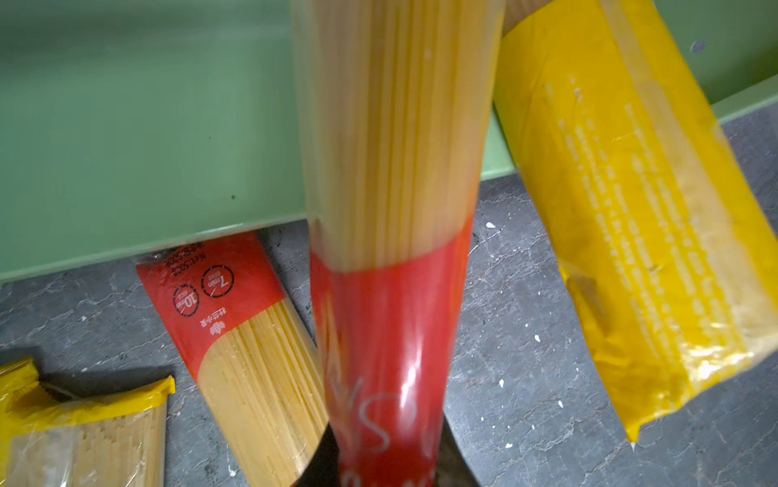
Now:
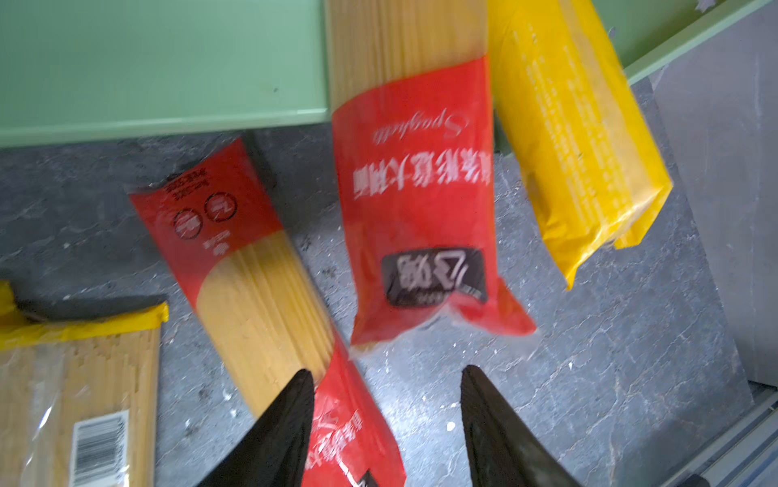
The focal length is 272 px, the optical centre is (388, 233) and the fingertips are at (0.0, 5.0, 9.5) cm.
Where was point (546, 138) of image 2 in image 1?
[597, 238]
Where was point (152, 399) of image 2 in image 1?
[157, 480]
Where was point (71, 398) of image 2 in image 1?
[80, 483]
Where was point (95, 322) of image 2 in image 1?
[102, 403]
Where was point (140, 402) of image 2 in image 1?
[144, 484]
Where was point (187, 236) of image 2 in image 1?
[185, 313]
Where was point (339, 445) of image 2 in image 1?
out of view
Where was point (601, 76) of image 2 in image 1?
[686, 147]
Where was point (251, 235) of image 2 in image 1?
[247, 311]
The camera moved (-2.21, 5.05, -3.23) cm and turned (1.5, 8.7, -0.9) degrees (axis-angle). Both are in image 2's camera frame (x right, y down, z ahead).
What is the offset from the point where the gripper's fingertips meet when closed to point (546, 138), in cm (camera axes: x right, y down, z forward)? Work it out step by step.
Same point in image 1: (597, 238)
Lens distortion: small
Without the rotation = (597, 238) rotated by (-1.5, -8.7, 0.9) degrees = (538, 247)
Disparity in y = 247 - 138 = 109 px
Pixels from centre = 247 - 233 = 14 px
Depth = (focal length * move down - pixels from centre * move ahead) / disparity = (272 * 5.05 - 14 * (-3.23)) / 109 = (1373.6 - (-45.22)) / 109 = 1418.82 / 109 = 13.0 cm
Right of the camera ≈ 7.5 cm
Down from the camera ≈ -4.2 cm
Offset = (right, down, depth) - fingertips = (7.5, -4.2, 13.0) - (0.0, 5.0, 9.5) = (7.5, -9.2, 3.5) cm
Would the fingertips close on that exact spot? no
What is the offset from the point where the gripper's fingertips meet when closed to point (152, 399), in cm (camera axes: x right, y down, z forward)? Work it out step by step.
Same point in image 1: (157, 480)
Lens distortion: small
Without the rotation = (157, 480) rotated by (-1.5, -8.7, 0.9) degrees = (61, 532)
Disparity in y = 532 - 399 = 133 px
Pixels from centre = 532 - 233 = 299 px
Depth = (focal length * move down - pixels from centre * move ahead) / disparity = (272 * 5.05 - 299 * (-3.23)) / 133 = (1373.6 - (-965.77)) / 133 = 2339.37 / 133 = 17.6 cm
Right of the camera ≈ -15.3 cm
Down from the camera ≈ 10.1 cm
Offset = (right, down, depth) - fingertips = (-15.3, 10.1, 17.6) - (0.0, 5.0, 9.5) = (-15.3, 5.1, 8.1) cm
Would the fingertips close on that exact spot? no
